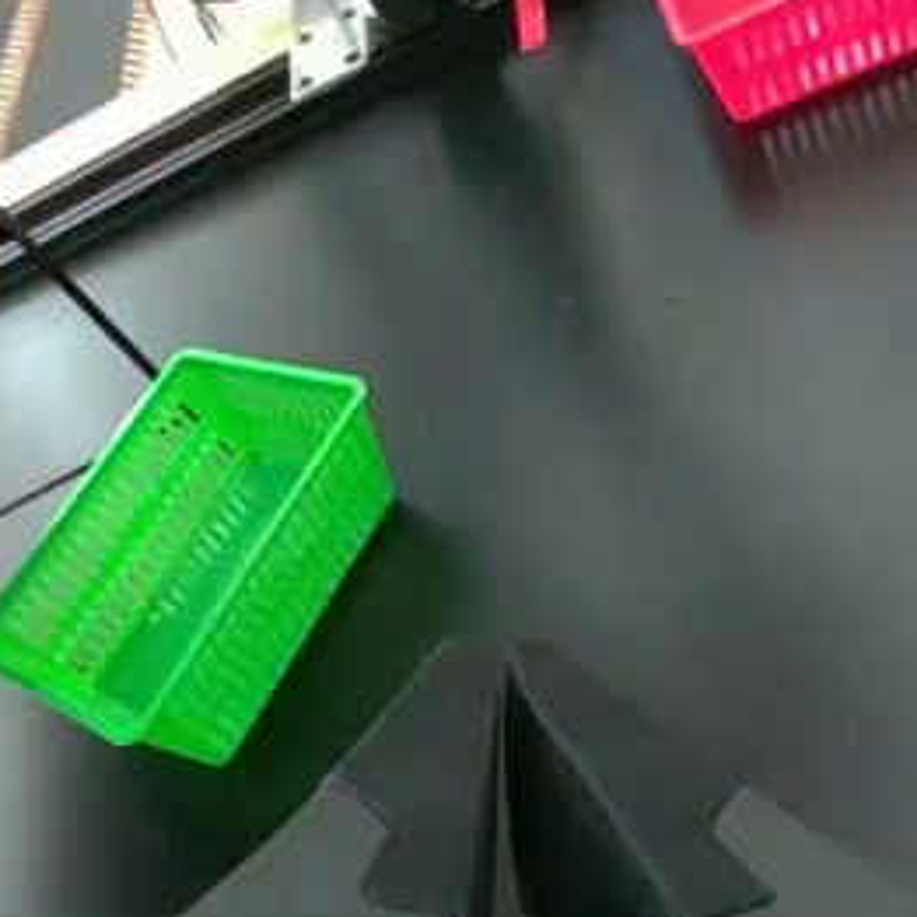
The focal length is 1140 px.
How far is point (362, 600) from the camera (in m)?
0.48
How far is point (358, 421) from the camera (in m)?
0.47
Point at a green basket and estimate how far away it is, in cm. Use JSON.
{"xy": [148, 621], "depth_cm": 51.5}
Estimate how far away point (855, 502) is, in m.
0.41
